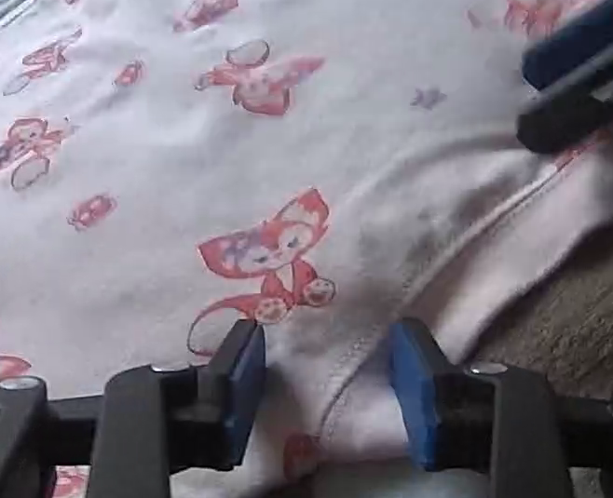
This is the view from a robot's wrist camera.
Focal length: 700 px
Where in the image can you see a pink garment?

(179, 100)

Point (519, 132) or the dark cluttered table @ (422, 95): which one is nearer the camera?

I can't find the dark cluttered table in this picture.

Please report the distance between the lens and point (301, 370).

16 cm

